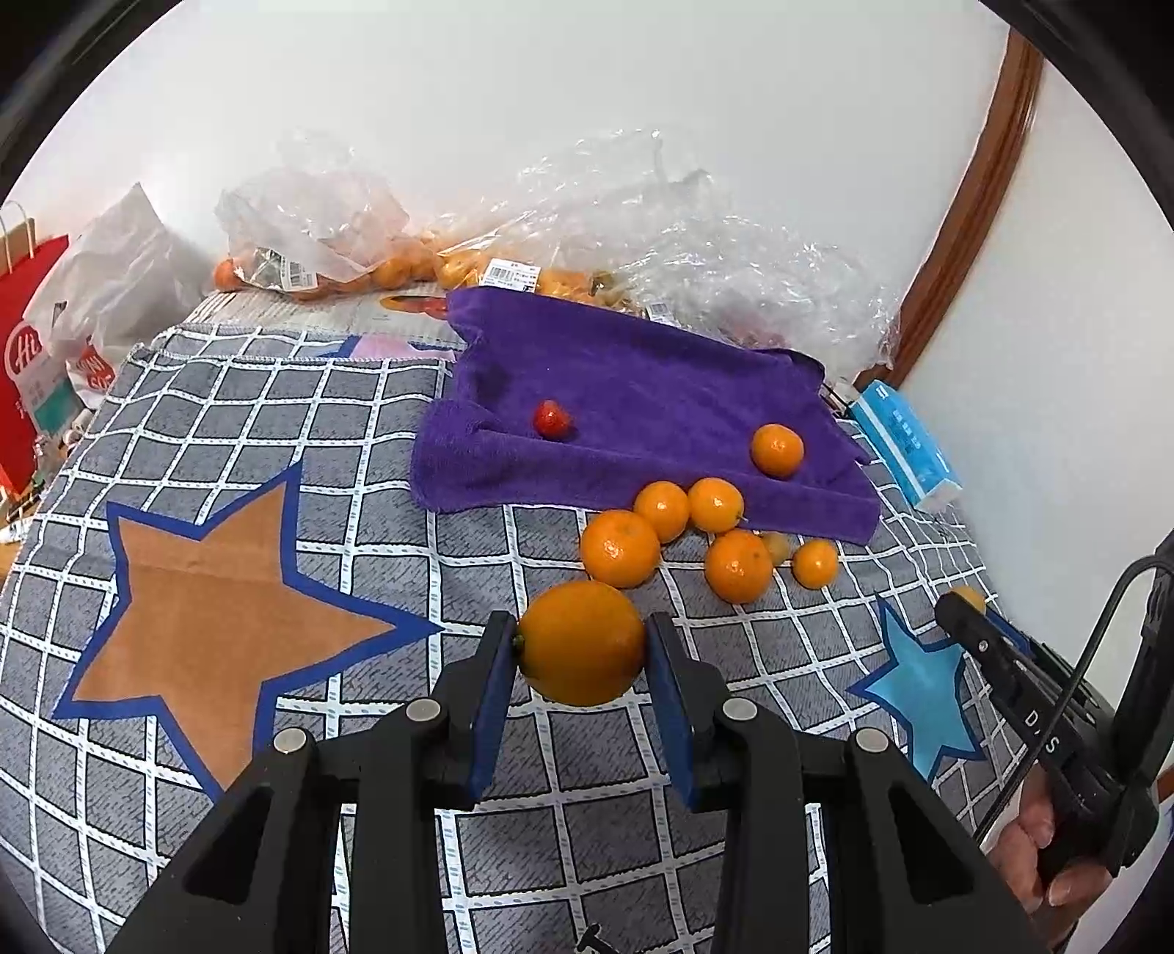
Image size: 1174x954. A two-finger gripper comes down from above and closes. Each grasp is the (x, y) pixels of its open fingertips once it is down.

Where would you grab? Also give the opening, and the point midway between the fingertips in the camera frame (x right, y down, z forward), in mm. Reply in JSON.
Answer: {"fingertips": [[787, 538], [838, 596]], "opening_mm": 54, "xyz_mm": [156, 38, 271]}

